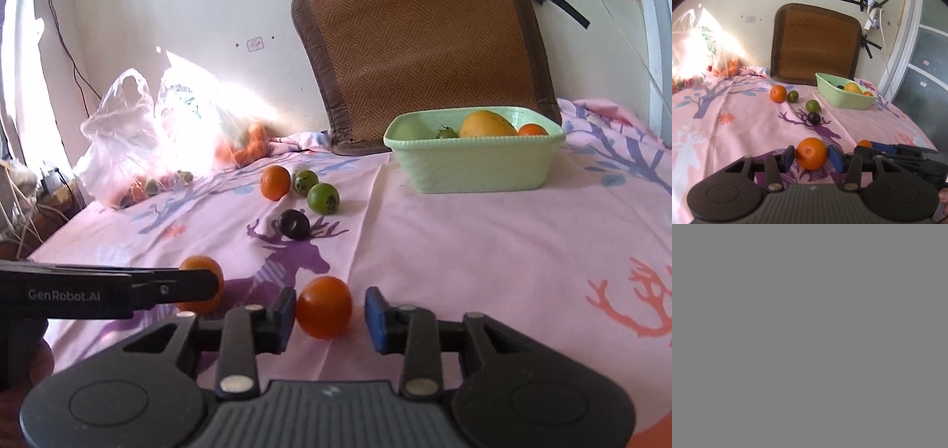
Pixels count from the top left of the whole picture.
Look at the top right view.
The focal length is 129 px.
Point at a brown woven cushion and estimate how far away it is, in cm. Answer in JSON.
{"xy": [816, 44], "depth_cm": 45.3}
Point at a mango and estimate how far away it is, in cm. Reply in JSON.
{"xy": [852, 87], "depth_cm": 36.2}
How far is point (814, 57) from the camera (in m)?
0.48
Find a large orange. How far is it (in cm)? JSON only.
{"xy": [811, 153], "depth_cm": 13.7}
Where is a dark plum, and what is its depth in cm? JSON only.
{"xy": [813, 118], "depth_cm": 23.4}
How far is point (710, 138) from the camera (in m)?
0.14
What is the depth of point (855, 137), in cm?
24.3
